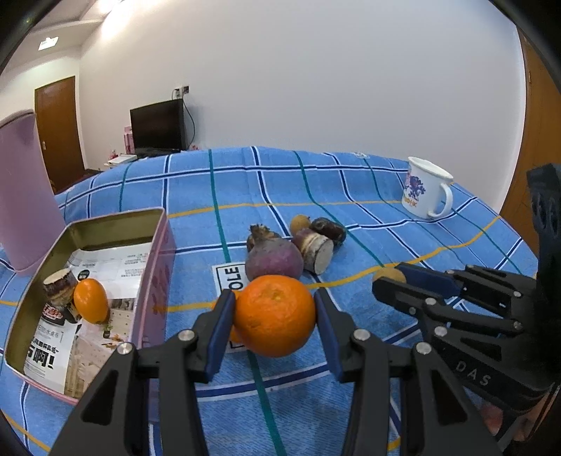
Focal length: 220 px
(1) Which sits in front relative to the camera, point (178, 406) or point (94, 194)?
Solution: point (178, 406)
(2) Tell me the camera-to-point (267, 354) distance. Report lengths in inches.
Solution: 3.9 inches
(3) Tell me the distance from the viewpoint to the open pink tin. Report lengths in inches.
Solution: 6.4 inches
